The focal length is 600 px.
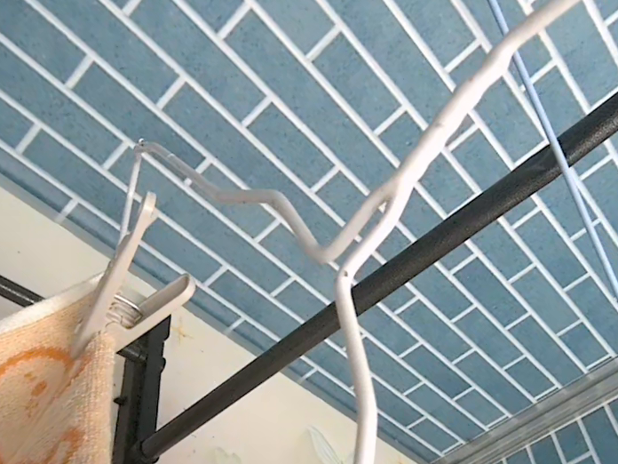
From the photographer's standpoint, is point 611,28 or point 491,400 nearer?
point 611,28

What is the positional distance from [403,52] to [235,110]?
6.08 inches

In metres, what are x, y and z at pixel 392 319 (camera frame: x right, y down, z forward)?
(0.102, 0.103, 0.706)

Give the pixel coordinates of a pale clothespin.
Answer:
(114, 276)

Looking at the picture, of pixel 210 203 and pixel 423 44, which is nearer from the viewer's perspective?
pixel 423 44

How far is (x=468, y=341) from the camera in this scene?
2.425 ft

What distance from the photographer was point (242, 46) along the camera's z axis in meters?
0.515

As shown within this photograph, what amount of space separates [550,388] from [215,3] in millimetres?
640

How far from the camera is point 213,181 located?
0.586 m

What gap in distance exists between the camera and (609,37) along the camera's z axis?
0.537 m

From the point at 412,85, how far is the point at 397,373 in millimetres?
367

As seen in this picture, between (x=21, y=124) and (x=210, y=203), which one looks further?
(x=210, y=203)

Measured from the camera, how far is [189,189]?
0.589 m

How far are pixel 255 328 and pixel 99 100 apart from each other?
0.295 meters

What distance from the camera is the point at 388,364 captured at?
0.749 meters

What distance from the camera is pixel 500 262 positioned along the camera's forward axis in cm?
67.1

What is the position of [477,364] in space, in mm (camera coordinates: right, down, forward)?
(224, 168, 765)

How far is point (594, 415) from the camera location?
2.508ft
